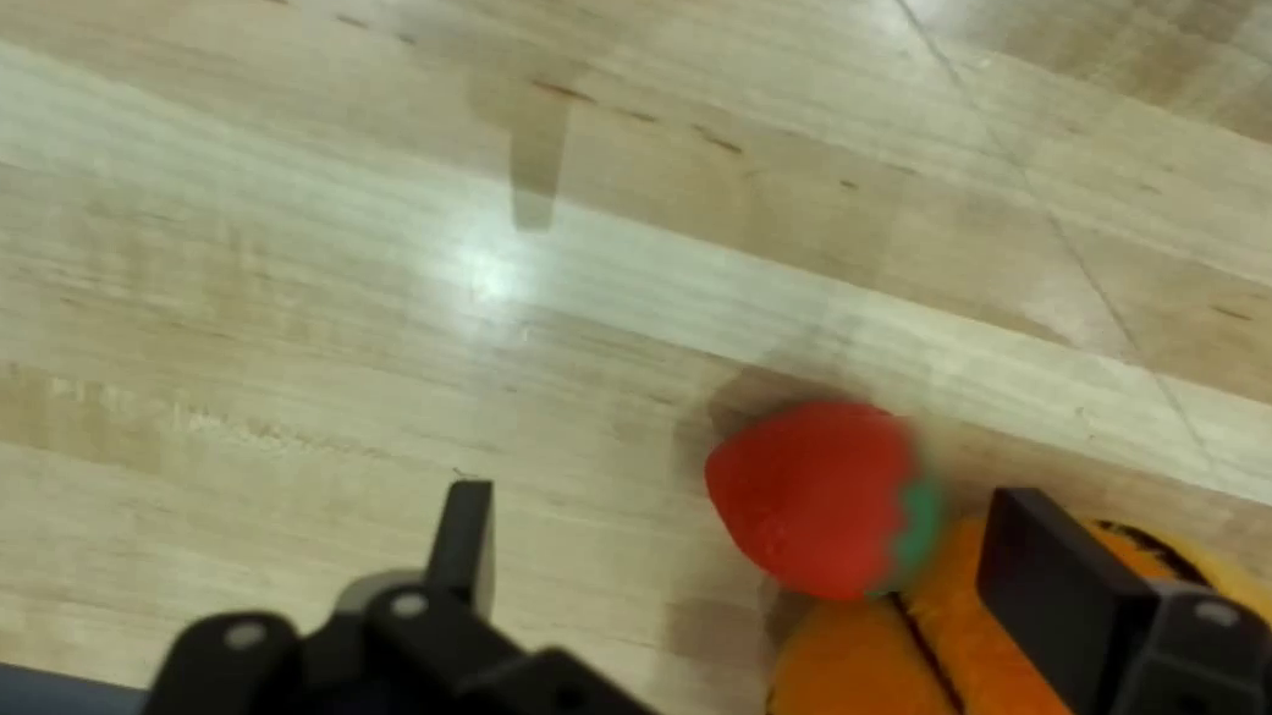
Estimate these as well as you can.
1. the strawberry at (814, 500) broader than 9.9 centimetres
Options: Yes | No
No
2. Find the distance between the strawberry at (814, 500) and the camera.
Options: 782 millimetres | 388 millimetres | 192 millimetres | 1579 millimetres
192 millimetres
